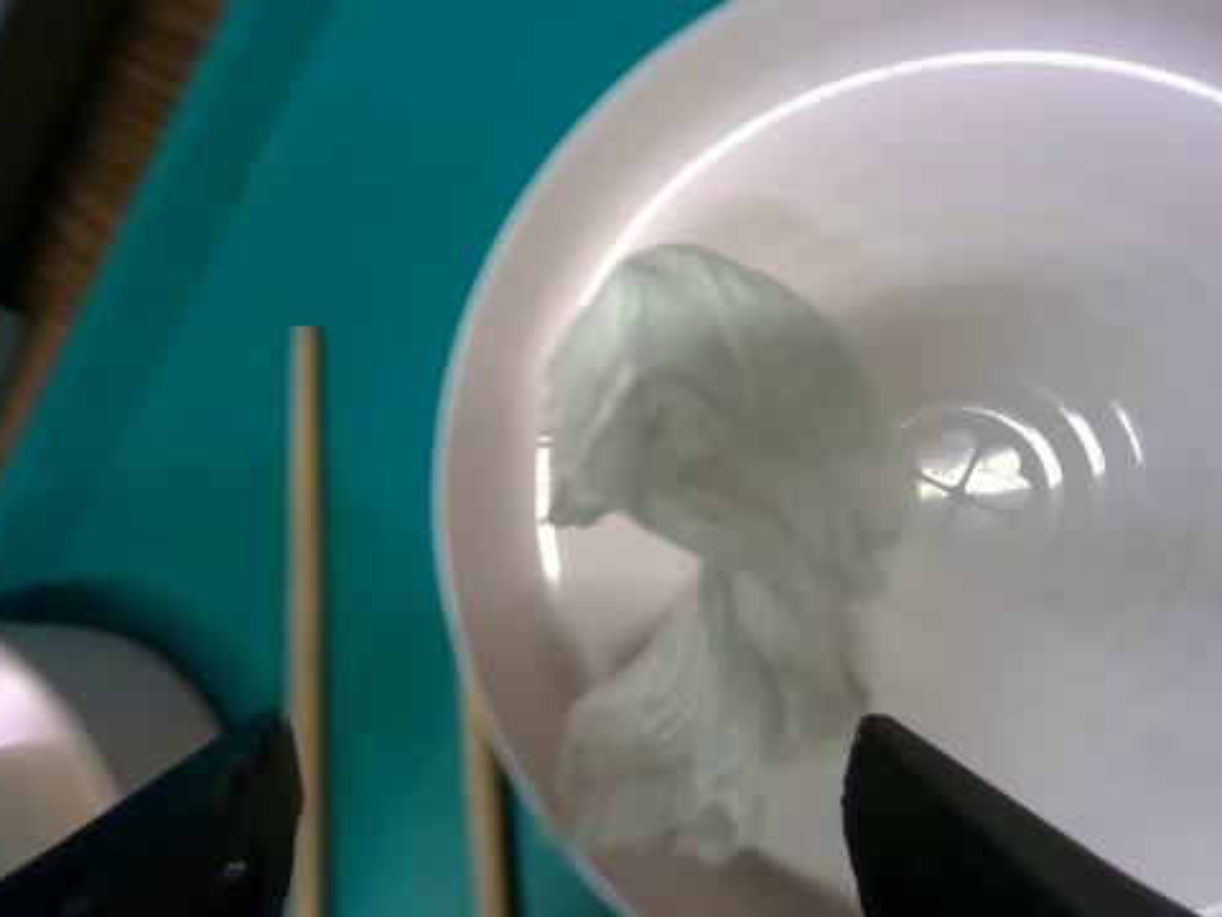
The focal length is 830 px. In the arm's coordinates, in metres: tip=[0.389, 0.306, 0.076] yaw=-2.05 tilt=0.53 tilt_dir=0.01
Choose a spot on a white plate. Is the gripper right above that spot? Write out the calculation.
White plate: at (1108, 383)
Spot straight below the gripper: (664, 643)
Error right in the image ≈ 0.078 m
Error up in the image ≈ 0.050 m
Image right, in the arm's axes = (cos(yaw), sin(yaw)) = (cos(-2.05), sin(-2.05)) = (-0.461, -0.887)
Image up, in the arm's axes = (-sin(yaw), cos(yaw)) = (0.887, -0.461)
Move = error right × image right + error up × image up = 0.078 × (-0.461, -0.887) + 0.050 × (0.887, -0.461) = (0.008, -0.092) m
New position = tip + move = (0.389, 0.306) + (0.008, -0.092) = (0.397, 0.214) m
Length of the move = √(0.008² + (-0.092)²) = 0.092 m
Lined up (within 0.02 m)? 0.092 ≥ 0.02, so no
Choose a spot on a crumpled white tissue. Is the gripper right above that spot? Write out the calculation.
Crumpled white tissue: at (716, 510)
Spot straight below the gripper: (664, 643)
Error right in the image ≈ 0.011 m
Error up in the image ≈ 0.027 m
Image right, in the arm's axes = (cos(yaw), sin(yaw)) = (cos(-2.05), sin(-2.05)) = (-0.461, -0.887)
Image up, in the arm's axes = (-sin(yaw), cos(yaw)) = (0.887, -0.461)
Move = error right × image right + error up × image up = 0.011 × (-0.461, -0.887) + 0.027 × (0.887, -0.461) = (0.019, -0.022) m
New position = tip + move = (0.389, 0.306) + (0.019, -0.022) = (0.408, 0.284) m
Length of the move = √(0.019² + (-0.022)²) = 0.029 m
Lined up (within 0.02 m)? 0.029 ≥ 0.02, so no
